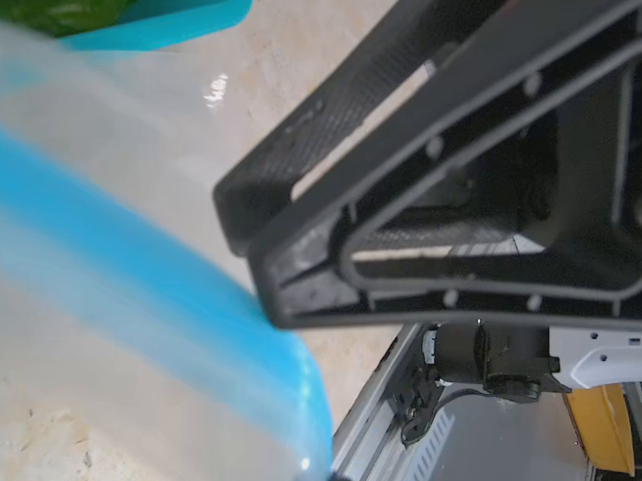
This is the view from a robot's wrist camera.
Seen from the camera, the surface at (x=372, y=379) lies at a depth of 465 mm.
The image puts the surface at (x=447, y=406) at a depth of 560 mm.
Seen from the camera, of the surface at (x=445, y=412) and the surface at (x=448, y=125) the further one is the surface at (x=445, y=412).
The surface at (x=7, y=348) sits 246 mm from the camera.
The range from the camera to the surface at (x=160, y=440) is 304 mm.
The surface at (x=372, y=379) and the surface at (x=558, y=464) are 514 mm apart.
The distance from the camera to the surface at (x=558, y=464) is 788 mm.
